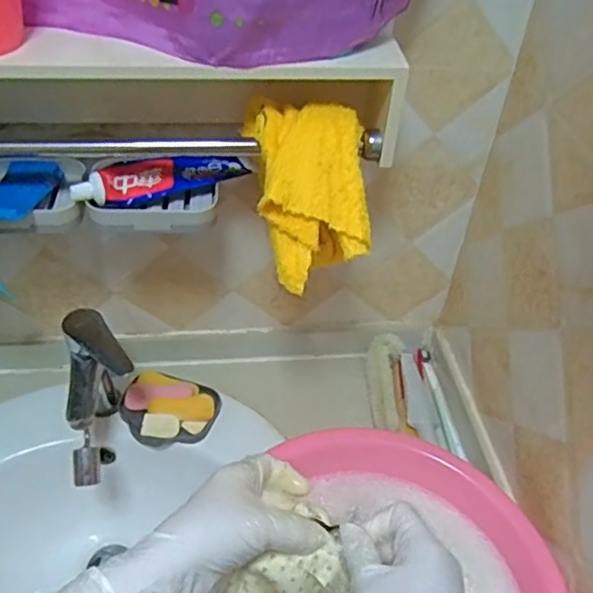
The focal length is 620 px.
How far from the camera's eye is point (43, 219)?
1.929 feet

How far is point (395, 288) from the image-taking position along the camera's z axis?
2.790 feet

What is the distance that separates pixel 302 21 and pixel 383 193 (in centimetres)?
27.3

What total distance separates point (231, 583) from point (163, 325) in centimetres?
49.2

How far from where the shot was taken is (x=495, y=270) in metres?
0.704

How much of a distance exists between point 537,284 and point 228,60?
36.2cm

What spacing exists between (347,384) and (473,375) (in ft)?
0.580

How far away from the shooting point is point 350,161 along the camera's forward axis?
0.543 meters

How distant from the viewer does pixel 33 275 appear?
29.77 inches

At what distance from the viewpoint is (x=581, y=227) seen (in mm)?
534

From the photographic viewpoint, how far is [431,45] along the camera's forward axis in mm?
614

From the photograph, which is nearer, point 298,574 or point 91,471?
point 298,574

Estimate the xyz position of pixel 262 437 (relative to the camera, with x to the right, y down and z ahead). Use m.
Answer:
(-0.043, 0.179, 0.790)

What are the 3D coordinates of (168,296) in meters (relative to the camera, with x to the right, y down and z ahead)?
(-0.166, 0.001, 0.809)

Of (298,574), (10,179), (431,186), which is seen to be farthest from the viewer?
(431,186)

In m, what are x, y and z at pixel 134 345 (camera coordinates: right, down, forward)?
(-0.221, 0.067, 0.844)

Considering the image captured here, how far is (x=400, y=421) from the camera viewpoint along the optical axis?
2.594ft

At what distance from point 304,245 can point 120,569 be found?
0.311 metres

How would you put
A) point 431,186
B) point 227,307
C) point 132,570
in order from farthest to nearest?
point 227,307, point 431,186, point 132,570

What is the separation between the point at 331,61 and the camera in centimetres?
52.7

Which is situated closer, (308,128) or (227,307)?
(308,128)

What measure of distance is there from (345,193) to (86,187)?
247 millimetres

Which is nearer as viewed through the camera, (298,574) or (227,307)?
(298,574)
